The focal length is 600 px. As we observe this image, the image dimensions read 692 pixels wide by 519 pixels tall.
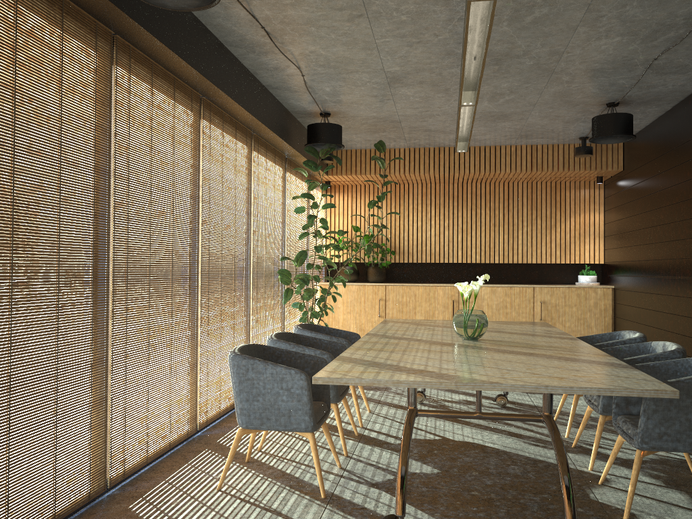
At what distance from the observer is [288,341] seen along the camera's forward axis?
17.8 ft

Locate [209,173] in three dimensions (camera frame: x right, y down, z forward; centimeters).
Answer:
(-129, -81, 563)

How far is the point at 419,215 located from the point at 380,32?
19.7 ft

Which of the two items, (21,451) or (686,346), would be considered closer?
(21,451)

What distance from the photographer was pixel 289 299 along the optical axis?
794cm

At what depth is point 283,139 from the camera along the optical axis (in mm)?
7290

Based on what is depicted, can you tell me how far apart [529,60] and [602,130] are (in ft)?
6.02

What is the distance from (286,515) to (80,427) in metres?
1.37

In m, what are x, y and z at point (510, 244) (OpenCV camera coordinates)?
(2.90, -0.27, 10.57)

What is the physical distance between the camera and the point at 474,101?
4909 millimetres

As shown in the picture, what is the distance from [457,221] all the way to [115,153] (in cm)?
758

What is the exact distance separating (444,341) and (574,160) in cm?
577

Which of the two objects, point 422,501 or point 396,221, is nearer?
point 422,501

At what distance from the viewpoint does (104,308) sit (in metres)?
3.97

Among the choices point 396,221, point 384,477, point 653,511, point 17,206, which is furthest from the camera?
point 396,221

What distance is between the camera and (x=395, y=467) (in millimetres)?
4563

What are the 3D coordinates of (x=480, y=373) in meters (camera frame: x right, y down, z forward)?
(0.75, 0.63, 3.34)

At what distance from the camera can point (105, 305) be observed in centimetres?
392

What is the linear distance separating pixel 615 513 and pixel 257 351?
104 inches

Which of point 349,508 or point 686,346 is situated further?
point 686,346

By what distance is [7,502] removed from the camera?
3.05 m

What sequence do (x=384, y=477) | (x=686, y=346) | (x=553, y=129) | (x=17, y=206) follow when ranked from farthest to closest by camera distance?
(x=553, y=129) > (x=686, y=346) > (x=384, y=477) > (x=17, y=206)

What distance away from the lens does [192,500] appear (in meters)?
3.88
